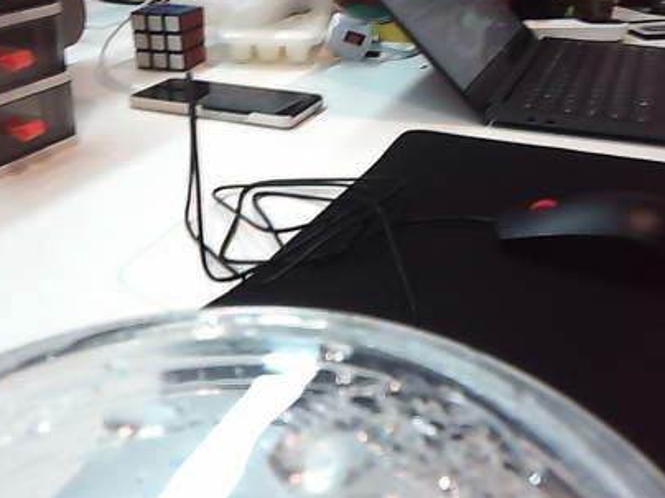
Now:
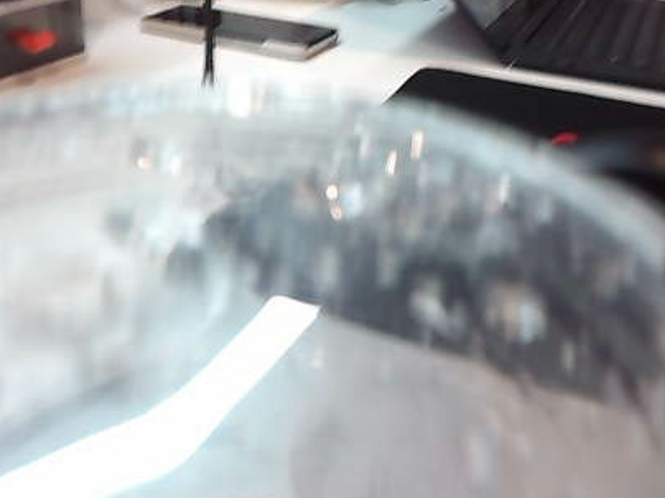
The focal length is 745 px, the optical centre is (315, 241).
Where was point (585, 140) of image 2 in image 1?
[563, 206]
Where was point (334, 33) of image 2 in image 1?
[319, 99]
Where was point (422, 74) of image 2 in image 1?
[406, 138]
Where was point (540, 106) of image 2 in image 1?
[521, 164]
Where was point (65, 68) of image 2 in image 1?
[56, 152]
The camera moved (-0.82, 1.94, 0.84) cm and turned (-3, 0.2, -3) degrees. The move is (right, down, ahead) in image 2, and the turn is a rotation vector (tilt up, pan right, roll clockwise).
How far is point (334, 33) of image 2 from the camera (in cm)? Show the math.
In image 1: (319, 99)
Lens distortion: small
Corrected for the turn = (319, 99) rotated by (3, -0.2, 3) degrees = (325, 58)
Shift in y = 58 − 33 = 25 px
Pixels from centre = 58 − 241 = -183 px
Depth = (focal length × move down − pixels from centre × move ahead) ÷ shift = (745 × 1.94 − (-183) × 0.84) ÷ 25 = (1445.3 − (-153.72)) ÷ 25 = 1599.02 ÷ 25 = 64.0 cm
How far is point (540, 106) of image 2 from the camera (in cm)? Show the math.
In image 1: (521, 164)
Lens distortion: small
Corrected for the turn = (521, 164) rotated by (3, -0.2, 3) degrees = (524, 135)
Shift in y = 135 − 106 = 29 px
Pixels from centre = 135 − 241 = -106 px
Depth = (focal length × move down − pixels from centre × move ahead) ÷ shift = (745 × 1.94 − (-106) × 0.84) ÷ 29 = (1445.3 − (-89.04)) ÷ 29 = 1534.34 ÷ 29 = 52.9 cm
